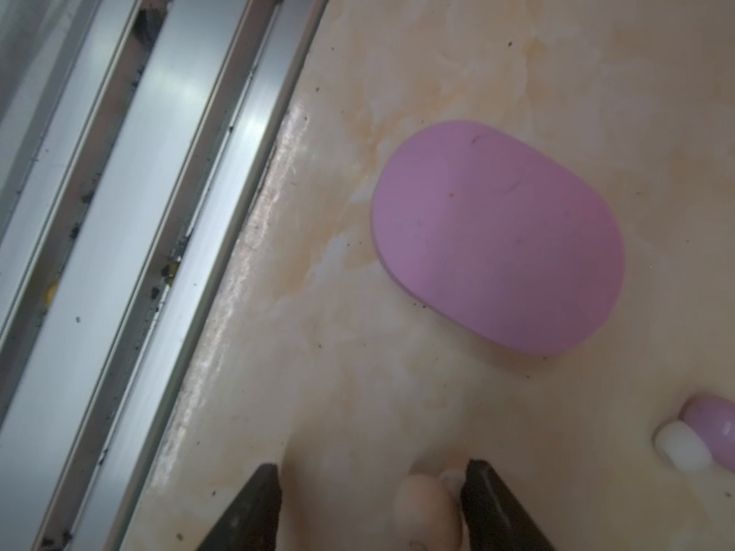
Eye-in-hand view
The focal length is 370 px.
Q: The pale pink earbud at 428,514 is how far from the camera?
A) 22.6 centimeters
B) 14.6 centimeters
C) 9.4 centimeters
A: C
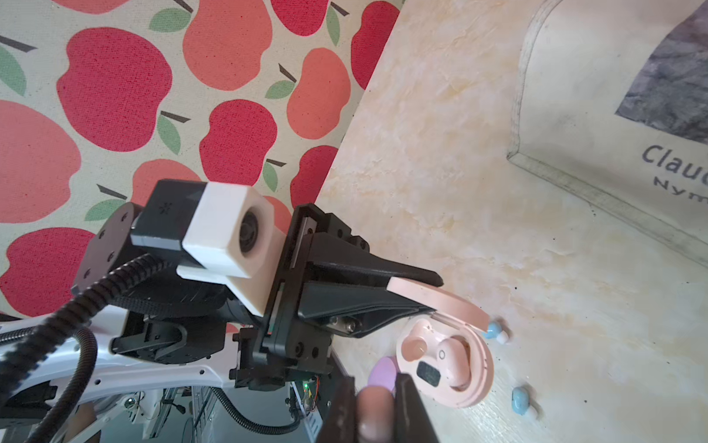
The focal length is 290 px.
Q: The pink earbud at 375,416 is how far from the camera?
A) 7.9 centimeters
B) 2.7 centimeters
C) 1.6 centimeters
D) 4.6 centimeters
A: A
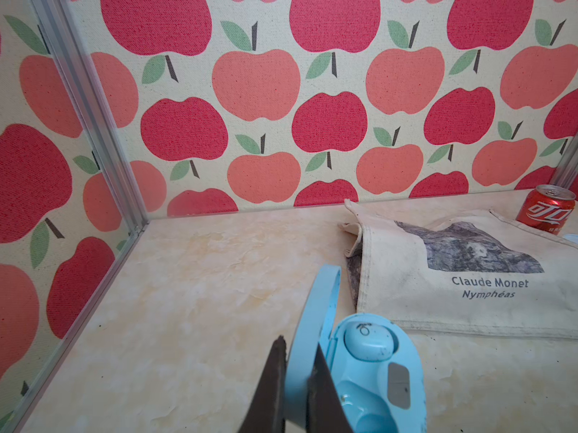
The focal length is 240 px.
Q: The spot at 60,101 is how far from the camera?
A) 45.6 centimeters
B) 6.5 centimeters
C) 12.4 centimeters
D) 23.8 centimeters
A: A
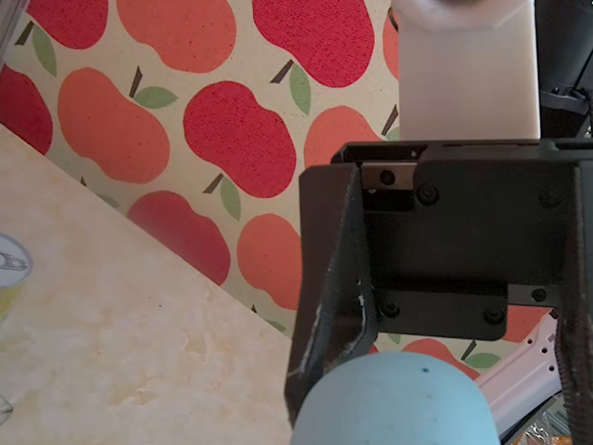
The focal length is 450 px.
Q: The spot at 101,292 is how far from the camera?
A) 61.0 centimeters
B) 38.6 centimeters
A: A
